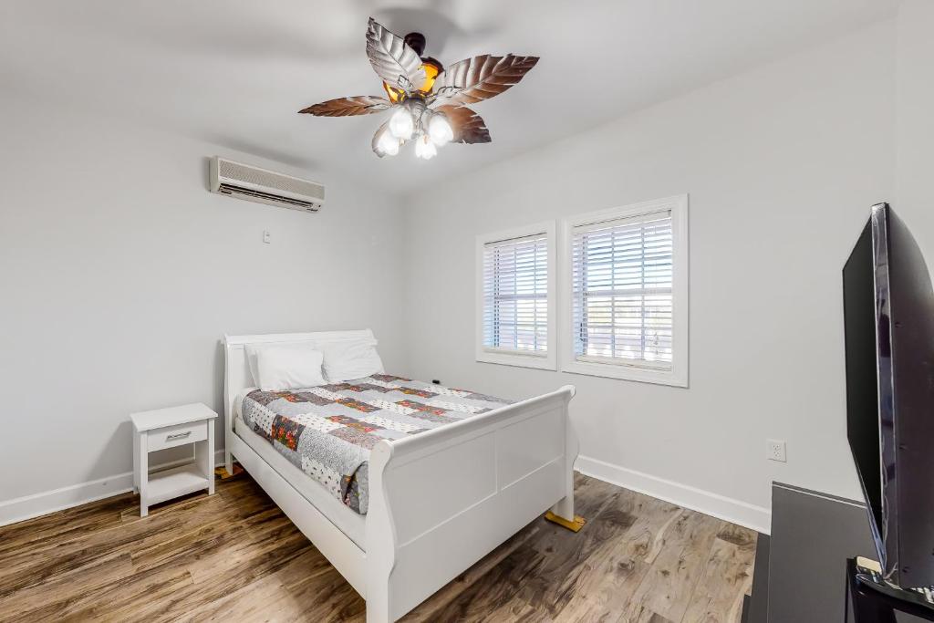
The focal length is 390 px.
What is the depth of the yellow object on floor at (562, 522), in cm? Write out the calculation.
Endpoints: (547, 512), (583, 527)
Physical span: about 22.2 cm
Apparent span = sqrt((583 - 547)^2 + (527 - 512)^2) = 39 px
Distance = focal length * physical span / apparent span = 390 * 22.2 / 39 = 222.0 cm
